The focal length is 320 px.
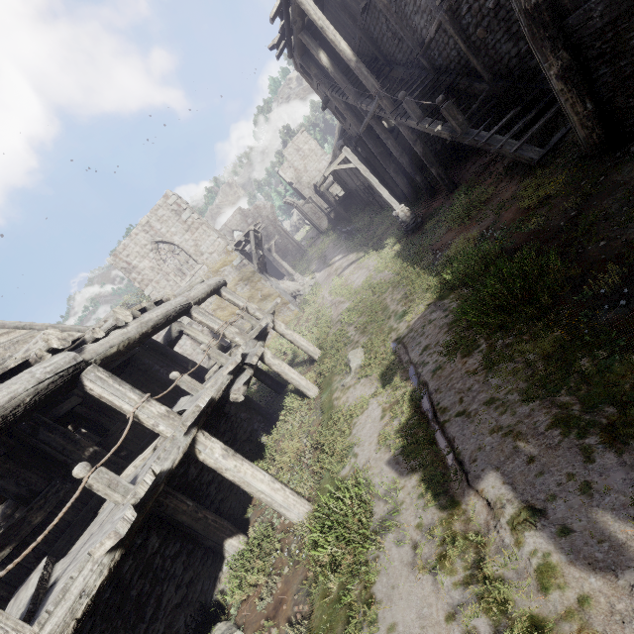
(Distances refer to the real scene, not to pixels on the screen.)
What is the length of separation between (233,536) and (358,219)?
2765cm

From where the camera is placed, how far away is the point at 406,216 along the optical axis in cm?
1442

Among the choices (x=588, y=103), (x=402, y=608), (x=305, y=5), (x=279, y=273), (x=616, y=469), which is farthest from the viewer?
(x=279, y=273)

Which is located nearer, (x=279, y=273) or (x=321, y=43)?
(x=321, y=43)

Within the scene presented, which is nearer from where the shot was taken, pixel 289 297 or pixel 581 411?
pixel 581 411

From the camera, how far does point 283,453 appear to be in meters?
8.80

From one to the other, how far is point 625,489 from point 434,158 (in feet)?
46.3

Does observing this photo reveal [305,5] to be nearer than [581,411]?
No

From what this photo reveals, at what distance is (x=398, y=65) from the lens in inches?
566

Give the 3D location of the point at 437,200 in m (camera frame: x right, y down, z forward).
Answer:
(5.80, -5.61, 15.27)

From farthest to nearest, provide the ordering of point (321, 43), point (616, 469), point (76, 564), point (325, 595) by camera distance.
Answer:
point (321, 43)
point (325, 595)
point (76, 564)
point (616, 469)

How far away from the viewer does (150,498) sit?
422cm

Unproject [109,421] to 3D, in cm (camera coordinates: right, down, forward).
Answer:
(-480, 241, 732)

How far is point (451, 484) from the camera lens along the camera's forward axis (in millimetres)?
3834

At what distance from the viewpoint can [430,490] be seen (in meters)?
3.90

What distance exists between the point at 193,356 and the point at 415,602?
22360 millimetres

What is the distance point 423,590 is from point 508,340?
3.46m

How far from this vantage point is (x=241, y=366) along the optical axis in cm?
825

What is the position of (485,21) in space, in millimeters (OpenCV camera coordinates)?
(4983, -8723, 9352)

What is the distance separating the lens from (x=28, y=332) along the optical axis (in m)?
7.79

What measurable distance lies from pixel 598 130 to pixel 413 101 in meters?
7.26

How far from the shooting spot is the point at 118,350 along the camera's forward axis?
628 centimetres

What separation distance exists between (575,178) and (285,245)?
131 feet
